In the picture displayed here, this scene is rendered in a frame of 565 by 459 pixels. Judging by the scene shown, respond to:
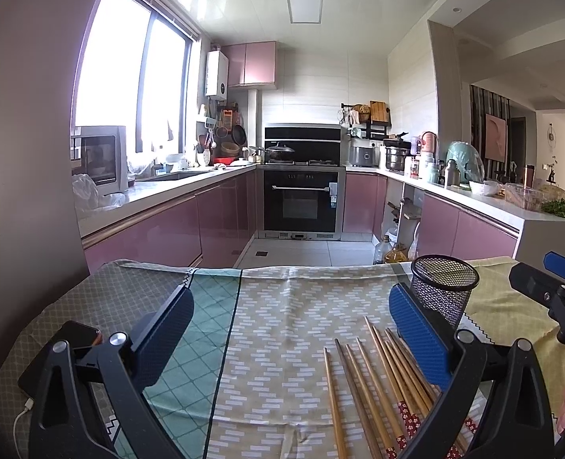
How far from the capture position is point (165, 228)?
2.770ft

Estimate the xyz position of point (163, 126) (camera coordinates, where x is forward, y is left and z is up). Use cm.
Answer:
(127.3, 73.6, 62.0)

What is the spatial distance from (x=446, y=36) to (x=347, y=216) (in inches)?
82.18

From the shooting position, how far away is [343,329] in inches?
11.46

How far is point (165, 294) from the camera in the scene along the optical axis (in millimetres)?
344

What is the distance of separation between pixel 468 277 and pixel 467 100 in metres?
3.67

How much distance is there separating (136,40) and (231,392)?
6.672ft

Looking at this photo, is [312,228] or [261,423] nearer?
[261,423]

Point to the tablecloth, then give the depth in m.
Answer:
[282,317], 0.313 m

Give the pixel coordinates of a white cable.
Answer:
[28, 406]

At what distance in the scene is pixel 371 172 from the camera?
2277 mm

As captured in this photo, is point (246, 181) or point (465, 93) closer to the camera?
point (246, 181)

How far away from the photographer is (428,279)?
8.59 inches

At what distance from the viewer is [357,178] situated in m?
2.33

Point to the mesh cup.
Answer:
[444, 290]

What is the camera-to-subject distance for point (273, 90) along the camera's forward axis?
2.63m

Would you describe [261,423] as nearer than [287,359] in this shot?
Yes

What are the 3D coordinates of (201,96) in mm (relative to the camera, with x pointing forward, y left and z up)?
(2115, 839, 1333)

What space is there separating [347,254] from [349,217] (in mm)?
439

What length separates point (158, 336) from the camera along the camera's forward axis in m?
0.07
